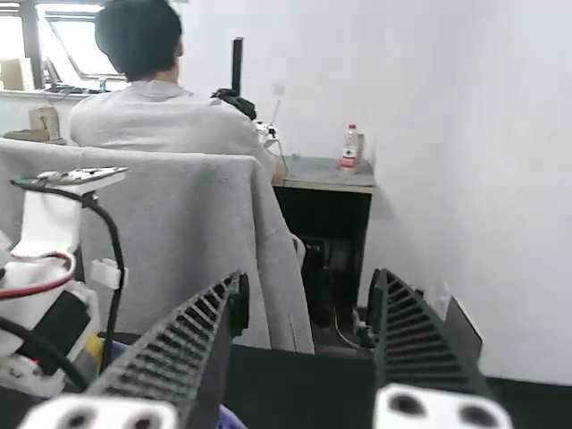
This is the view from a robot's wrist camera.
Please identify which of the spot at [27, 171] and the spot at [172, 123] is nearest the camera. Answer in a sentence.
When the spot at [27, 171] and the spot at [172, 123] are compared by distance to the camera, the closer is the spot at [27, 171].

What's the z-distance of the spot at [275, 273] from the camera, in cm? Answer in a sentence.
The estimated depth of the spot at [275, 273] from the camera is 64.3 cm.

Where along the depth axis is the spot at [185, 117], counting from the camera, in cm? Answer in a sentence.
The camera is separated from the spot at [185, 117] by 77.5 cm.

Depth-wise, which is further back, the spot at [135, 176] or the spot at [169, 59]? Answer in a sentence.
Of the spot at [135, 176] and the spot at [169, 59], the more remote from the camera is the spot at [169, 59].

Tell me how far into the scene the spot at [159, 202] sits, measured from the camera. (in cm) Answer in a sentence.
In this image, the depth of the spot at [159, 202] is roughly 60.1 cm.

